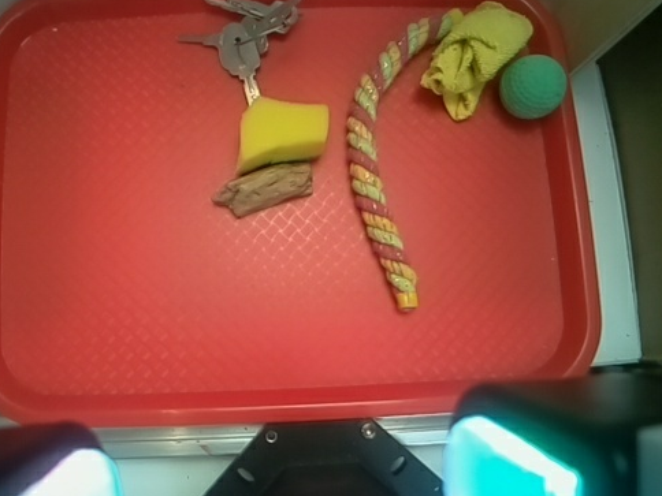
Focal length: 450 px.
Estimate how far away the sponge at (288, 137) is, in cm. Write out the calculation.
Actual size: about 5.5 cm
Endpoints: (239, 134), (326, 141)
Size in pixels = sqrt((326 - 239)^2 + (141 - 134)^2) = 87 px
Depth = focal length * actual size / size in pixels = 450 * 5.5 / 87 = 28.4 cm
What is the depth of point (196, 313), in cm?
29.9
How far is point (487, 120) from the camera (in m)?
0.316
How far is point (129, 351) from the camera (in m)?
0.295
